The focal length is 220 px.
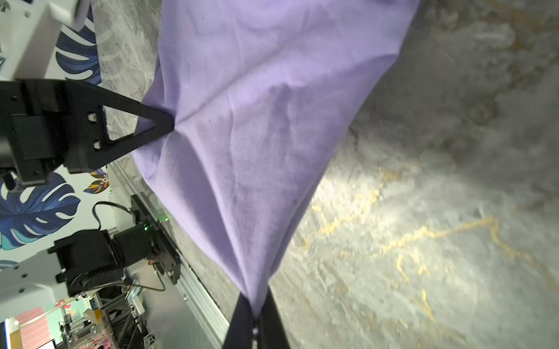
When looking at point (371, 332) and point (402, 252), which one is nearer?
point (402, 252)

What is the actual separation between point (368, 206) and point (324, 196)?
30 mm

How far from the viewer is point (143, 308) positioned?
0.641m

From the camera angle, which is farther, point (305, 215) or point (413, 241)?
point (305, 215)

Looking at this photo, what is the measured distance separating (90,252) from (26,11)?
1.097 feet

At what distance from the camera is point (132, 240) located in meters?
0.387

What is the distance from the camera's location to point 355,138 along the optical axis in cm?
13.9

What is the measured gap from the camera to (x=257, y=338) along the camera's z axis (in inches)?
2.75

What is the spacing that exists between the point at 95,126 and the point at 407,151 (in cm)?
22.9

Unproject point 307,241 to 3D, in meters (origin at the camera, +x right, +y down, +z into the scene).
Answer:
(0.022, 0.051, 0.184)

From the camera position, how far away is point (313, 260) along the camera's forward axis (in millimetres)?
185

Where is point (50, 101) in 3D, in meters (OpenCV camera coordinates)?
(-0.168, -0.050, 0.145)

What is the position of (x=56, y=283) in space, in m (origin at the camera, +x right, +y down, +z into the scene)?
(-0.315, 0.143, 0.283)

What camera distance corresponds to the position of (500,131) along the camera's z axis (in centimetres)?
10.3

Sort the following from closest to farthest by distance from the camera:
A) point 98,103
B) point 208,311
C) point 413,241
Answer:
point 413,241 < point 98,103 < point 208,311

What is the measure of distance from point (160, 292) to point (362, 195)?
21.06 inches

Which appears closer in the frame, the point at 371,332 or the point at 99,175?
the point at 371,332

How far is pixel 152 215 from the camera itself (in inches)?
16.37

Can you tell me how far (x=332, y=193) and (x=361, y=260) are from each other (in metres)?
0.047

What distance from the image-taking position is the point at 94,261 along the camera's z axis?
0.333 metres

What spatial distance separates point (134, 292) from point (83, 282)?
43.9cm

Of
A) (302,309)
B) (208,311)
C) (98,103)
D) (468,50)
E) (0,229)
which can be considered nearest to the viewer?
(468,50)

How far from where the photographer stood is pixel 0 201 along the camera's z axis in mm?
430
